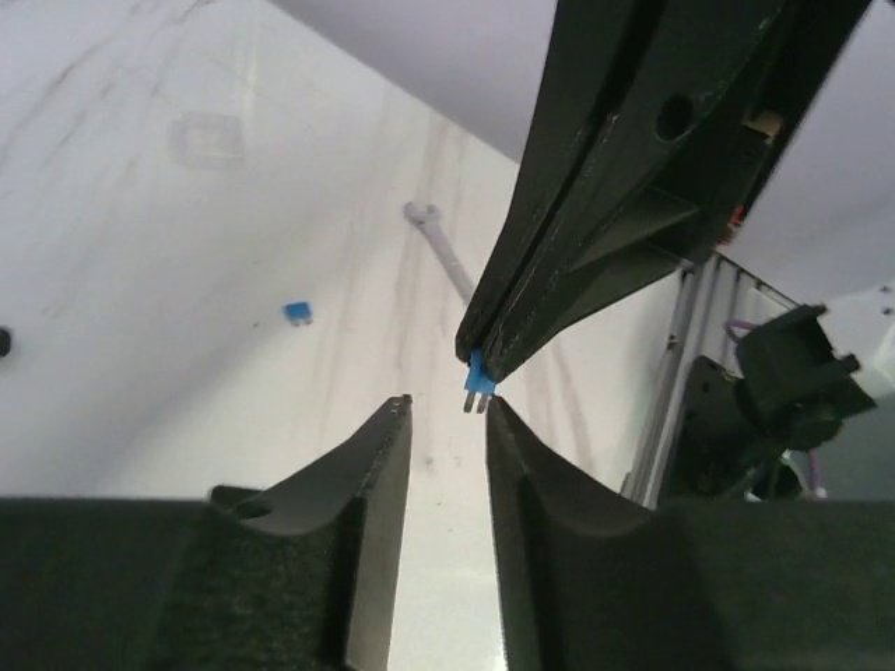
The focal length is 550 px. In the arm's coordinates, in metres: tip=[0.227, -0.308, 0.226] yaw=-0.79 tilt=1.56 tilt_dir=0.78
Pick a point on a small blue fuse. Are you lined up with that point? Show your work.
Small blue fuse: at (478, 378)
Spot straight below the gripper: (299, 596)
Error right in the image ≈ 0.016 m
Error up in the image ≈ 0.012 m
Image right, in the arm's axes = (cos(yaw), sin(yaw)) = (cos(-0.79), sin(-0.79)) = (0.704, -0.710)
Image up, in the arm's axes = (-sin(yaw), cos(yaw)) = (0.710, 0.704)
Move = error right · image right + error up · image up = 0.016 · (0.704, -0.710) + 0.012 · (0.710, 0.704) = (0.020, -0.003) m
Goal = tip + move = (0.227, -0.308) + (0.020, -0.003) = (0.247, -0.311) m
Length of the move = √(0.020² + (-0.003)²) = 0.02022 m
Lined up (within 0.02 m)? 0.02022 ≥ 0.02, so no
